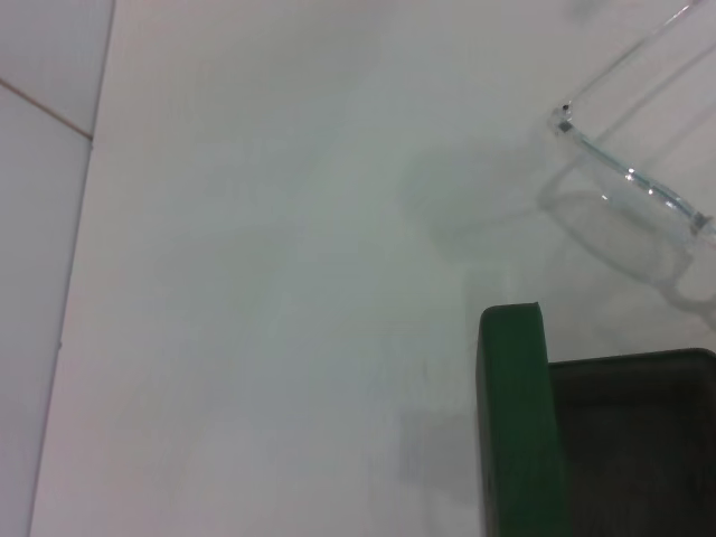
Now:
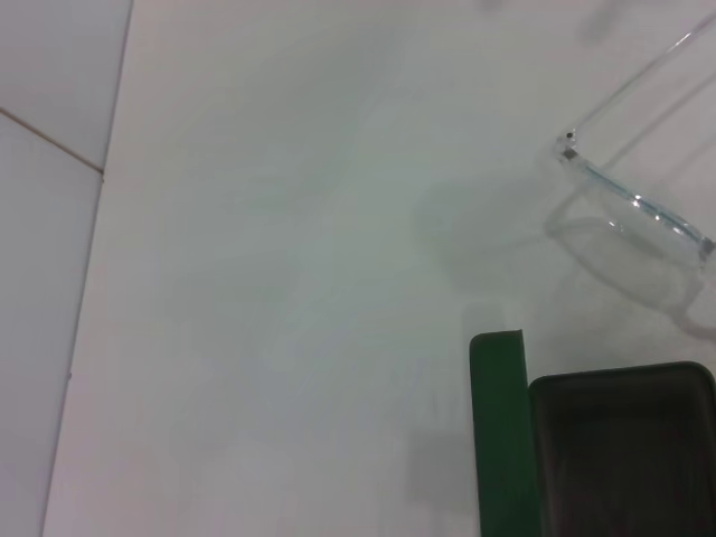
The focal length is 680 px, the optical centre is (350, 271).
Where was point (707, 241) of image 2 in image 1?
[699, 215]
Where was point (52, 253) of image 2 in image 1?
[41, 221]
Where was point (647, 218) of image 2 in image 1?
[640, 192]
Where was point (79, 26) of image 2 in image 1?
out of view
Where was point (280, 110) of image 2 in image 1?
[272, 78]
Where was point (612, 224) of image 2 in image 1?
[605, 197]
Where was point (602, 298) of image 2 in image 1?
[593, 271]
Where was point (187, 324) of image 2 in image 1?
[179, 294]
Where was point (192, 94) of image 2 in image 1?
[183, 60]
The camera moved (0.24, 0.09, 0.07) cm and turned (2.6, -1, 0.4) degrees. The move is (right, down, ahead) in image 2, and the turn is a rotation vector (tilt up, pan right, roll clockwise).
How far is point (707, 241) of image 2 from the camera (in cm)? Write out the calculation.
Match in image 1: (699, 215)
Lens distortion: small
Corrected for the turn = (699, 215) rotated by (-2.6, 1, -0.4) degrees = (713, 243)
Shift in x = 713 - 707 = 6 px, too small to triangulate
Depth ~ 25.8 cm
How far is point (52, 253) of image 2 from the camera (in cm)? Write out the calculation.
Match in image 1: (41, 221)
Lens distortion: small
Corrected for the turn = (41, 221) rotated by (-2.6, 1, -0.4) degrees = (56, 254)
Shift in x = 56 - 52 = 4 px, too small to triangulate
Depth ~ 41.2 cm
